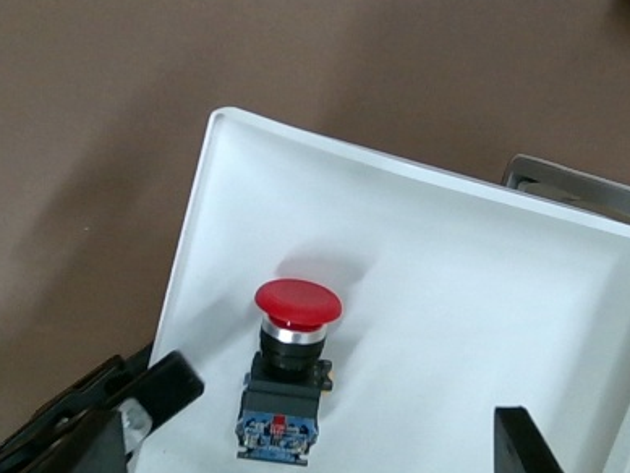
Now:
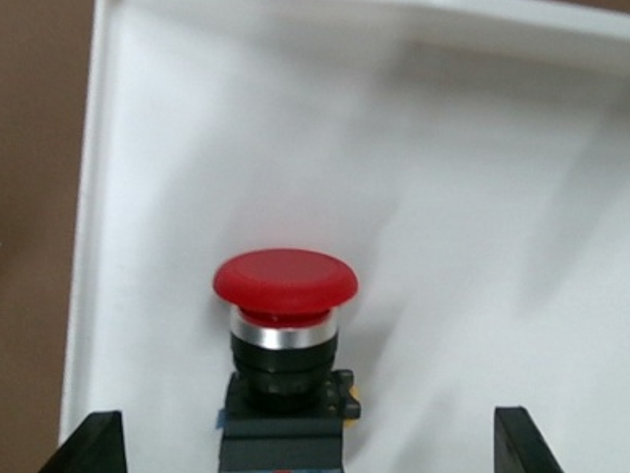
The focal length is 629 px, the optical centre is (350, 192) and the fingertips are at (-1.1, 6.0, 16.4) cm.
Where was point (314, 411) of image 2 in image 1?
[304, 382]
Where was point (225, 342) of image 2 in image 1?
[256, 332]
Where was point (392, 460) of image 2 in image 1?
[350, 422]
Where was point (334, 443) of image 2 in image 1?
[313, 403]
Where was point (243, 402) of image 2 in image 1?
[262, 370]
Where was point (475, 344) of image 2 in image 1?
[414, 355]
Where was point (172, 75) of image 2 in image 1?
[249, 166]
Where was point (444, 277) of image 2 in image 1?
[399, 310]
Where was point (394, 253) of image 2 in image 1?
[369, 290]
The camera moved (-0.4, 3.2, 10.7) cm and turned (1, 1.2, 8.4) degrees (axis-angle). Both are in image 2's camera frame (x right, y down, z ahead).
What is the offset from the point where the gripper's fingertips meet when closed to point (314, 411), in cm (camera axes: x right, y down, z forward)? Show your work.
In image 1: (304, 382)
Lens distortion: small, but there's too little parallax to triangulate reliably
Depth by eye: about 16.7 cm
Right of the camera = (x - centre x) * depth / focal length = (314 - 350) * 16.7 / 629 = -1.0 cm
Down from the camera = (y - centre y) * depth / focal length = (411 - 192) * 16.7 / 629 = 5.8 cm
Offset = (right, down, depth) - fingertips = (-1.0, 5.8, 16.7) - (-1.1, 6.0, 16.4) = (0.1, -0.2, 0.3) cm
If I closed now, would that point be between the fingertips? yes
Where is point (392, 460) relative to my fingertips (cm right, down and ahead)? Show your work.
In image 1: (350, 422)
Lens distortion: small
Corrected for the turn = (350, 422) rotated by (-1, -1.2, -8.4) degrees = (371, 433)
Disparity in y = 433 - 460 = -27 px
Pixels from centre = 433 - 192 = 241 px
Depth = (focal length * move down - pixels from centre * move ahead) / disparity = (629 * 3.2 - 241 * 10.7) / (-27) = (2012.8 - 2578.7) / (-27) = -565.9 / (-27) = 21.0 cm
Right of the camera = (x - centre x) * depth / focal length = (392 - 350) * 21.0 / 629 = 1.4 cm
Down from the camera = (y - centre y) * depth / focal length = (460 - 192) * 21.0 / 629 = 8.9 cm
Offset = (right, down, depth) - fingertips = (1.4, 8.9, 21.0) - (-1.1, 6.0, 16.4) = (2.5, 2.9, 4.6) cm
If I closed now, would that point be between the fingertips? no
